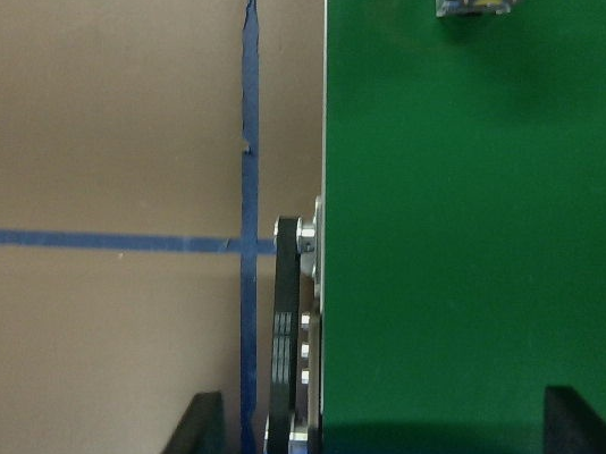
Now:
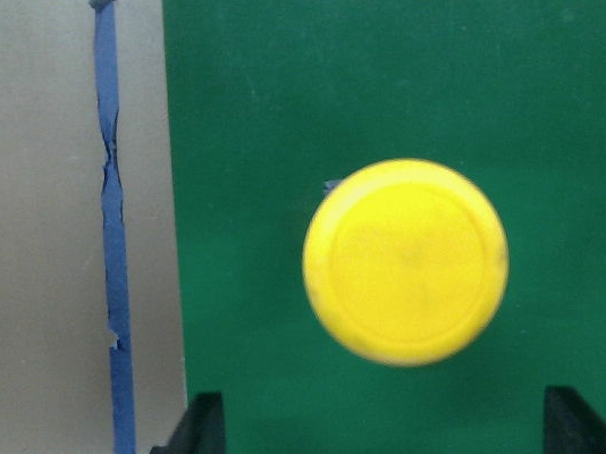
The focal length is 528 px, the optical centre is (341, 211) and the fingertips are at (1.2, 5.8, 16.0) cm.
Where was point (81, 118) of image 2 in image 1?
out of view
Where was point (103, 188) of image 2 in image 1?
[244, 25]
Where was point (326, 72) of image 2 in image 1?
out of view
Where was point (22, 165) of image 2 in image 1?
[181, 3]
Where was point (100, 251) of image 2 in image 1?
[239, 76]
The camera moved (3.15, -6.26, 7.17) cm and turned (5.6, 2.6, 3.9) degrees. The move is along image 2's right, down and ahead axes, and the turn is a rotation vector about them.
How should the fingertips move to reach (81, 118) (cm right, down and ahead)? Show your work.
Match in image 1: out of view, so can't triangulate
Depth by eye ≈ 23.8 cm
Right of the camera = (x - centre x) · depth / focal length = (81 - 341) · 23.8 / 528 = -11.7 cm
Down from the camera = (y - centre y) · depth / focal length = (118 - 211) · 23.8 / 528 = -4.2 cm
From the fingertips = (right, down, depth) - fingertips = (-11.7, -4.2, 23.8) - (1.2, 5.8, 16.0) = (-12.9, -10.0, 7.8) cm
Between the fingers? no
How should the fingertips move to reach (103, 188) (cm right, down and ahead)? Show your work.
Match in image 1: (244, 25)
Lens distortion: small
With the camera's turn undone = (244, 25) rotated by (-5.6, -2.6, -3.9) degrees = (212, 87)
Parallax in x = 212 - 103 = 109 px
Pixels from centre = 212 - 341 = -129 px
Depth = (focal length · move right - pixels from centre · move ahead) / parallax = (528 · 3.15 - (-129) · 7.17) / 109 = (1663.2 - (-924.93)) / 109 = 2588.13 / 109 = 23.7 cm
Right of the camera = (x - centre x) · depth / focal length = (103 - 341) · 23.7 / 528 = -10.7 cm
Down from the camera = (y - centre y) · depth / focal length = (188 - 211) · 23.7 / 528 = -1.0 cm
From the fingertips = (right, down, depth) - fingertips = (-10.7, -1.0, 23.7) - (1.2, 5.8, 16.0) = (-11.9, -6.8, 7.7) cm
Between the fingers? no
